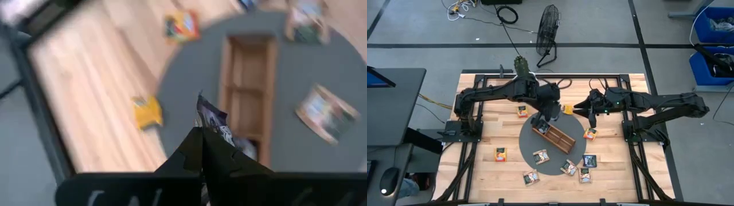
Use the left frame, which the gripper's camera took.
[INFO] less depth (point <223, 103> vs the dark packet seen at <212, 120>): the dark packet seen at <212, 120>
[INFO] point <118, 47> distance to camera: 422 mm
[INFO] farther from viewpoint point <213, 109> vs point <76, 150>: point <76, 150>
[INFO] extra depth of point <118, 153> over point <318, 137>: 97 mm
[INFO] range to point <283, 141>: 317 mm
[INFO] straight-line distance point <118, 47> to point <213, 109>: 366 mm
